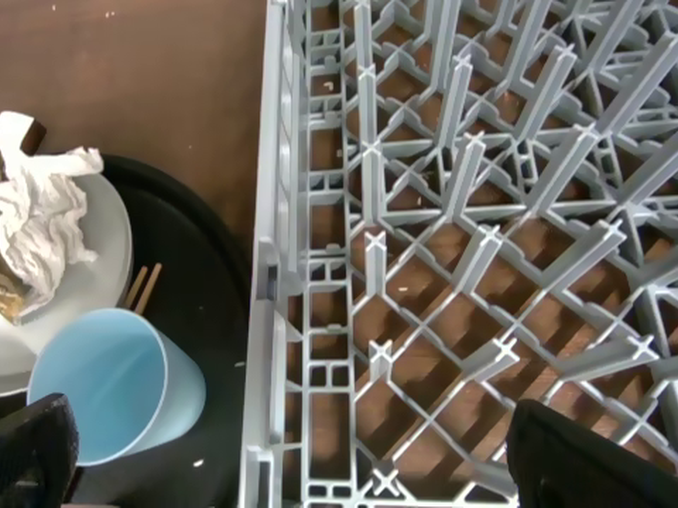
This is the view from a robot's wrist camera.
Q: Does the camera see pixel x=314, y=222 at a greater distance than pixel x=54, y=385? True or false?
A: True.
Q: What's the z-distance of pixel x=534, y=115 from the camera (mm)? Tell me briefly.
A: That's 314 millimetres.
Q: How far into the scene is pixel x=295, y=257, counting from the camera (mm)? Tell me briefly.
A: About 272 millimetres.
